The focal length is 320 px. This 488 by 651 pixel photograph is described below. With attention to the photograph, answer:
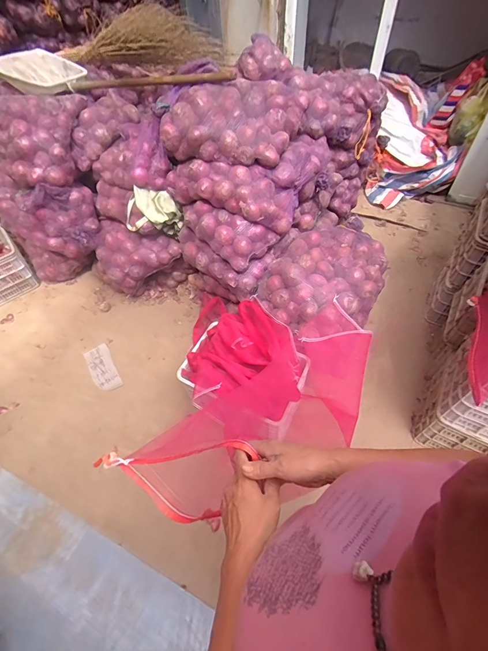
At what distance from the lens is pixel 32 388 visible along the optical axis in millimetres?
1699

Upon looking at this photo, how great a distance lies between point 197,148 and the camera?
1322mm

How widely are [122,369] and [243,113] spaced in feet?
4.44

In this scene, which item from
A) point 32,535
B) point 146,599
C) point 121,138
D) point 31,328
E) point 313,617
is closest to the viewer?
point 313,617

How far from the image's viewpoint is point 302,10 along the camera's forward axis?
2050mm

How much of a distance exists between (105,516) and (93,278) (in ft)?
4.58

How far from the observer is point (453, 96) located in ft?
6.55

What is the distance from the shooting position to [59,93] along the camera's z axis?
156.8 centimetres

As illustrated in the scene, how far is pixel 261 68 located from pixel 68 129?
971 millimetres

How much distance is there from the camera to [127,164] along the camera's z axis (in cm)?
159.0

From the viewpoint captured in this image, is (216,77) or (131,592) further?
(216,77)

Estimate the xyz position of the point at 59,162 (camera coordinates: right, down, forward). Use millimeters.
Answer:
(-907, -802, 1588)

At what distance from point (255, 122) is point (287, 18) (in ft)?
4.25

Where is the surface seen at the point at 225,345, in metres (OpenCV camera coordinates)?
(-0.076, 0.083, 1.346)

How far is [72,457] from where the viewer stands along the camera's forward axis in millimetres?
1508

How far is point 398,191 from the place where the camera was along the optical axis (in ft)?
7.31

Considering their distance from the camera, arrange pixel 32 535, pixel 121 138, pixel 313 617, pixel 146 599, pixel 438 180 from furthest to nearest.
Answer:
pixel 438 180 → pixel 121 138 → pixel 32 535 → pixel 146 599 → pixel 313 617

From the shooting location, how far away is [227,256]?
1.46 metres

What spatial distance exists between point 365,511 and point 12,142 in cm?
200.1

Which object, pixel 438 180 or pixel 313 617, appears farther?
pixel 438 180

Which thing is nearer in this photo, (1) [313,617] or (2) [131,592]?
(1) [313,617]

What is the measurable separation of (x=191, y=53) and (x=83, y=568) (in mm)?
2373

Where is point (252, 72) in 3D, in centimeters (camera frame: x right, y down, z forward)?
(3.9, -108.9, 139.0)
